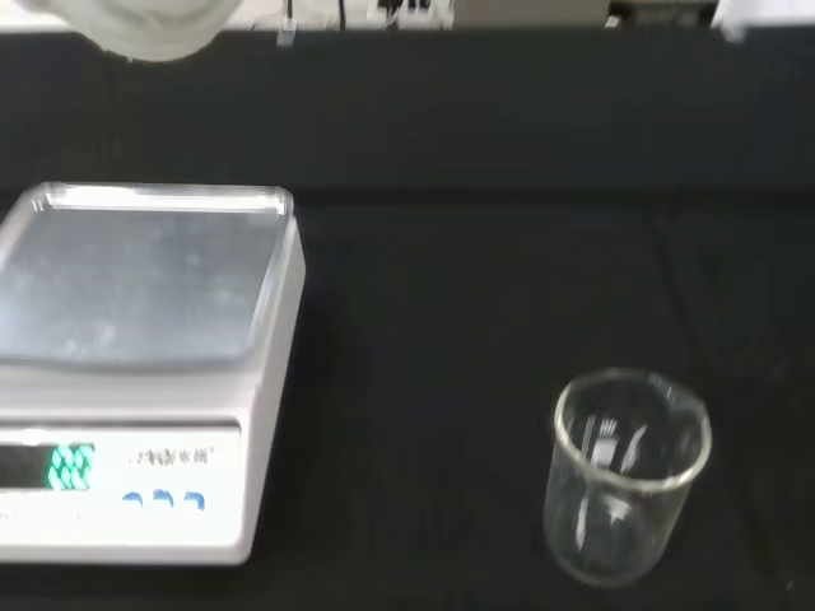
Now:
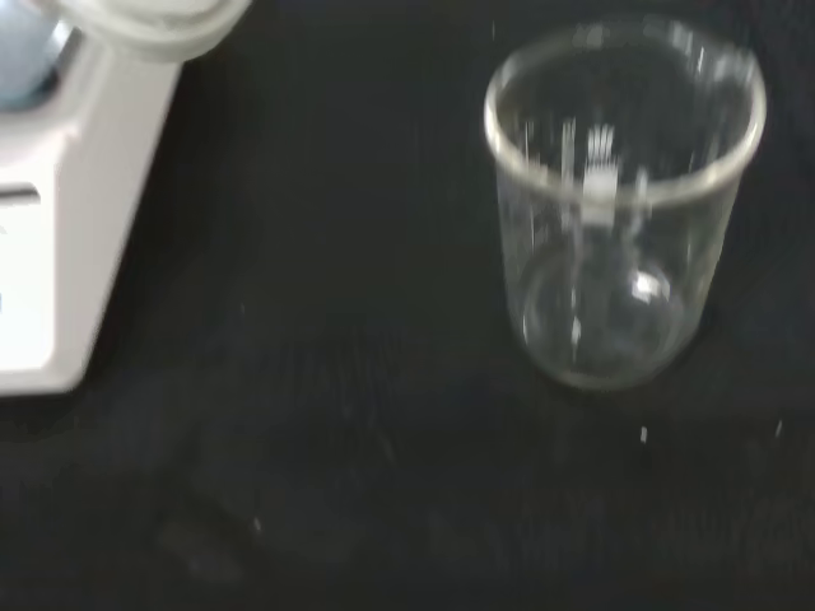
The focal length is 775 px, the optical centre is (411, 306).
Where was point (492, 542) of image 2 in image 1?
out of view
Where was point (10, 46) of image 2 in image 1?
[219, 318]
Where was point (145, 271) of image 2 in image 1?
[282, 474]
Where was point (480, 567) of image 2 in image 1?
out of view
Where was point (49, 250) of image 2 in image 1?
[244, 464]
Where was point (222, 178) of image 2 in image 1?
[332, 406]
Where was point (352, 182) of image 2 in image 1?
[425, 418]
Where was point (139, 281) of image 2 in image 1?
[278, 481]
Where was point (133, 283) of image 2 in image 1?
[273, 482]
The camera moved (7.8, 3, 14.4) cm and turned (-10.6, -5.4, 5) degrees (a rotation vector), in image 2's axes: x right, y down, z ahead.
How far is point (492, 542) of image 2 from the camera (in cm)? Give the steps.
Same point in image 1: out of view, so can't triangulate
Estimated depth ≈ 22.9 cm
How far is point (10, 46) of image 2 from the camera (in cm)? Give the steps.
Same point in image 1: (219, 318)
Lens distortion: small
Without the rotation = (219, 318) rotated by (10.6, 5.4, -5) degrees = (289, 188)
Disparity in x = 289 - 10 = 279 px
Pixels from centre = 289 - 411 = -122 px
Depth = (focal length * move right - pixels from centre * move ahead) / disparity = (775 * 7.8 - (-122) * 14.4) / 279 = (6045 - (-1756.8)) / 279 = 7801.8 / 279 = 28.0 cm
